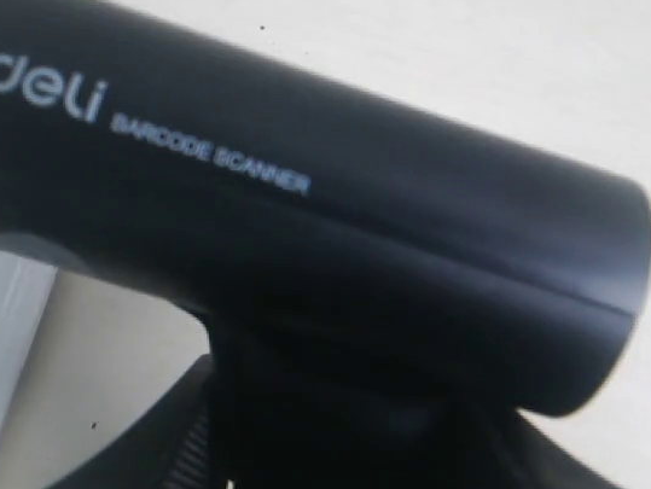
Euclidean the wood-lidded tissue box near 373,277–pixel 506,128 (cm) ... no wood-lidded tissue box visible
